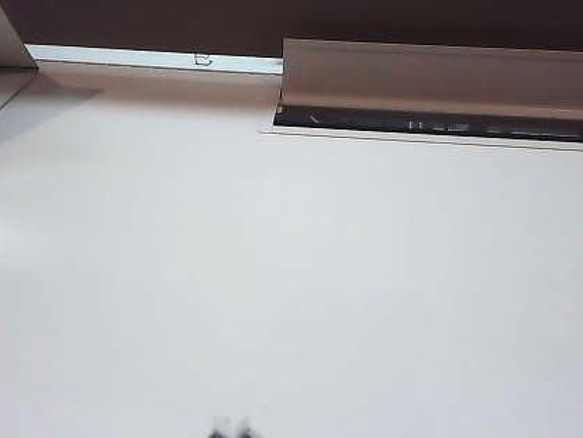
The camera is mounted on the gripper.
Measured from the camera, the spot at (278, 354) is 327 mm away.
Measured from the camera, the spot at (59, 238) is 408 mm away.
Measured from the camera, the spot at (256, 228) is 427 mm away.
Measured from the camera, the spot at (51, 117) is 578 mm away.
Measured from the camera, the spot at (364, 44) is 626 mm away.
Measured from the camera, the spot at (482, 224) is 443 mm away.
